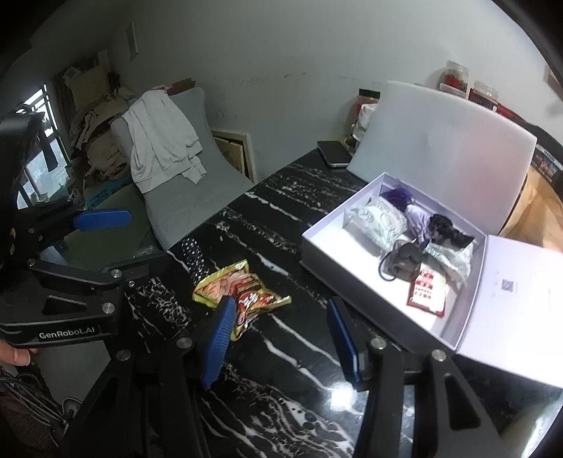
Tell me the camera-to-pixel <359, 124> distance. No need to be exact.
440 millimetres

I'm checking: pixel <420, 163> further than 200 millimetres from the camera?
yes

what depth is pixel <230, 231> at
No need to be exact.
356 millimetres

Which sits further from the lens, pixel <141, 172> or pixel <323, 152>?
pixel <141, 172>

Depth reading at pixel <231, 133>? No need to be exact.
961 millimetres

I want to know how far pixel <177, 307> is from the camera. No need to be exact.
267 millimetres

